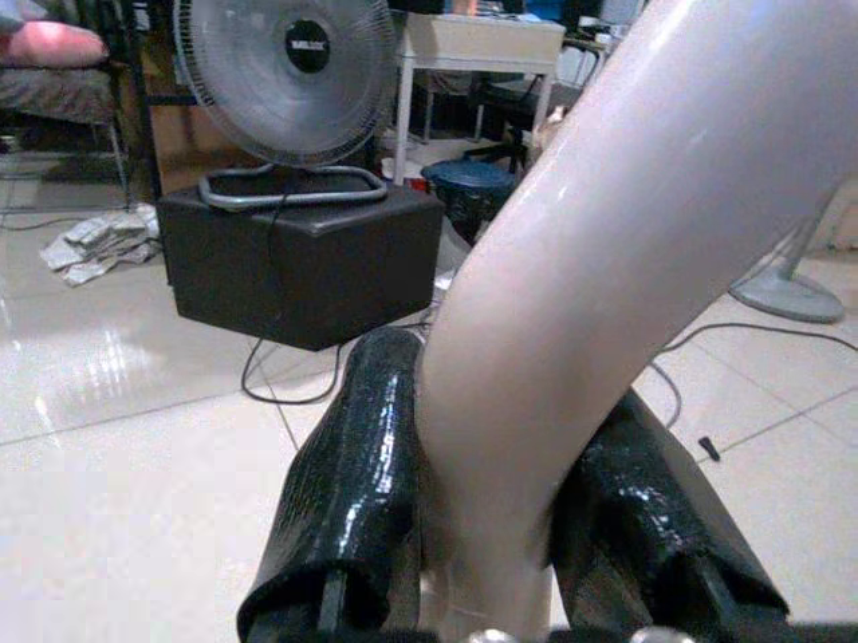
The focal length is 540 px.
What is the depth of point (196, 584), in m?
0.709
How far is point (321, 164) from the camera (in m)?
1.065
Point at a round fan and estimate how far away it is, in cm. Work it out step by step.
Location: (290, 74)
Endpoints: (191, 83), (392, 83)
Size in the image = 392 - 191 = 201 px
True size ≈ 37.1 cm
Depth = focal length · true size / size in the image = 540 · 37.1 / 201 = 99.7 cm
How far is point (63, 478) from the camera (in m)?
0.818
